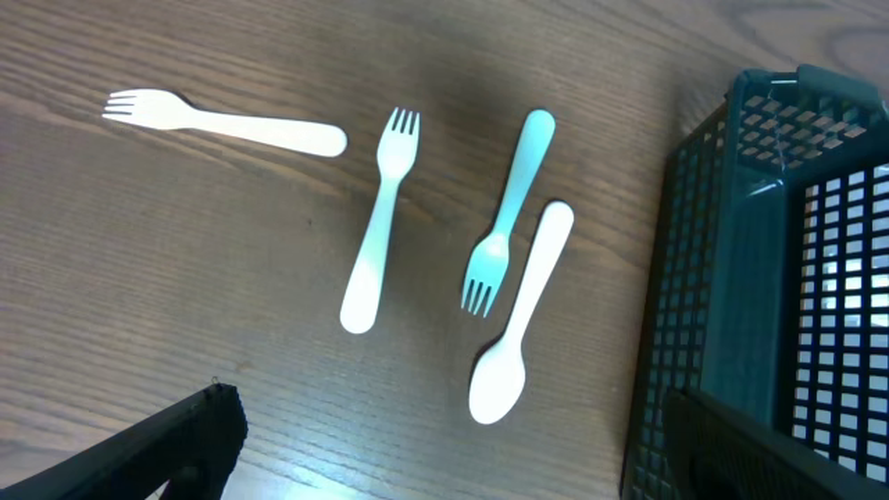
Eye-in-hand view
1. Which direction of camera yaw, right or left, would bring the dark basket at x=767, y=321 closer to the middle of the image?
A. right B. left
A. right
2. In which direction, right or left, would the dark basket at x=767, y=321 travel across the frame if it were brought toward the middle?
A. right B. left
B. left
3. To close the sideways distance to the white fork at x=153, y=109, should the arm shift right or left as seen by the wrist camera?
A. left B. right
A. left
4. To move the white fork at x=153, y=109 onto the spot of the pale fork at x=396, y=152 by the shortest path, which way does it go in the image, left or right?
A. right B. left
A. right
